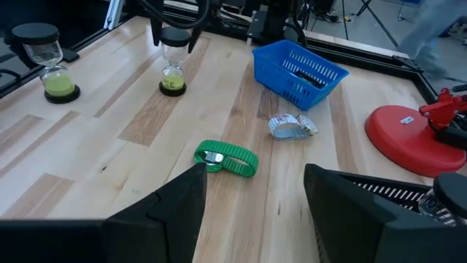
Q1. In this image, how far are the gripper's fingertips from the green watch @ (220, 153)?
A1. Approximately 18.1 centimetres

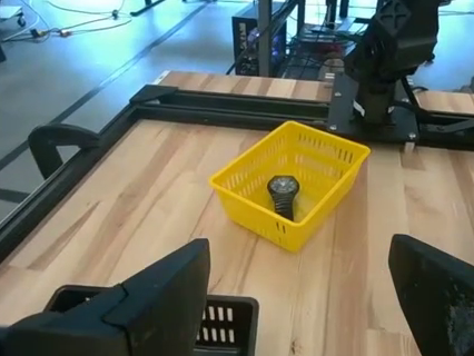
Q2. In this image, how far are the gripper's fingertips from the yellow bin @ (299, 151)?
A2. Approximately 36.0 centimetres

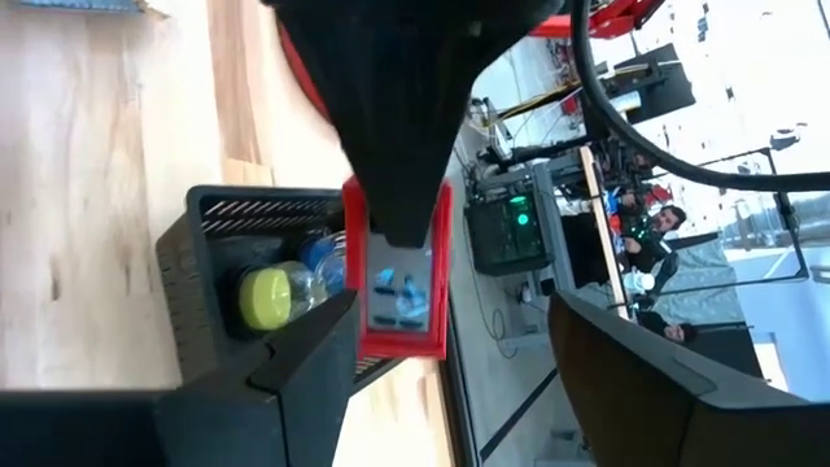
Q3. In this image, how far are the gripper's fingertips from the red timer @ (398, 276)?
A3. Approximately 3.3 centimetres

